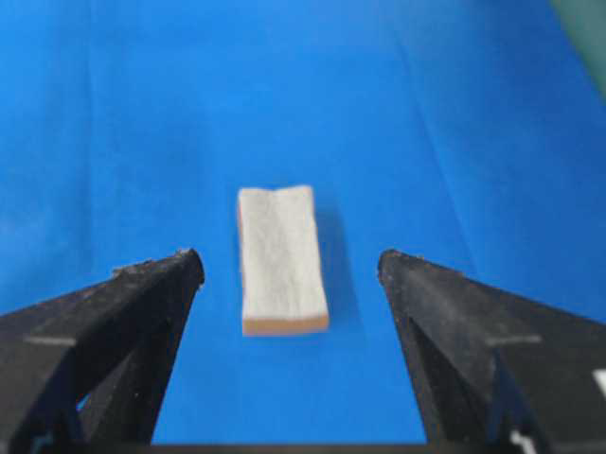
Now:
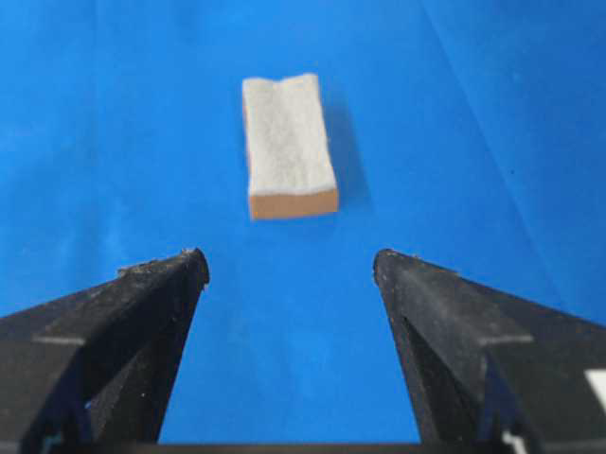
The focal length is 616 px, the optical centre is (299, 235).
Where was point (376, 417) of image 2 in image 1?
out of view
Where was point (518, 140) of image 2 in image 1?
[500, 259]
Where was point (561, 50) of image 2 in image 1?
[545, 161]
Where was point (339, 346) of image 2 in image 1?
out of view
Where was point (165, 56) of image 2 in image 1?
[162, 149]
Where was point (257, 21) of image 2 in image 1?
[253, 113]
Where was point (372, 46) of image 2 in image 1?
[364, 148]
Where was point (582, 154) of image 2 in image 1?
[559, 277]
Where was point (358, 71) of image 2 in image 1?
[350, 175]
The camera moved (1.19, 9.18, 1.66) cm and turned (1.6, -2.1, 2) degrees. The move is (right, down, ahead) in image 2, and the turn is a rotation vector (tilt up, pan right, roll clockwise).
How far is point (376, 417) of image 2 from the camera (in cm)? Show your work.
In image 1: out of view, so can't triangulate
Estimated depth ≈ 32.4 cm
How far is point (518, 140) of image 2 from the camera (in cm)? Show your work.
In image 1: (500, 259)
Lens distortion: small
Corrected for the turn = (500, 259) rotated by (-1.6, 2.1, -2) degrees = (527, 269)
Disparity in y = 269 - 140 = 129 px
Pixels from centre = 269 - 235 = 34 px
Depth = (focal length · move down - pixels from centre · move ahead) / disparity = (616 · 9.18 - 34 · 1.66) / 129 = (5654.88 - 56.44) / 129 = 5598.44 / 129 = 43.4 cm
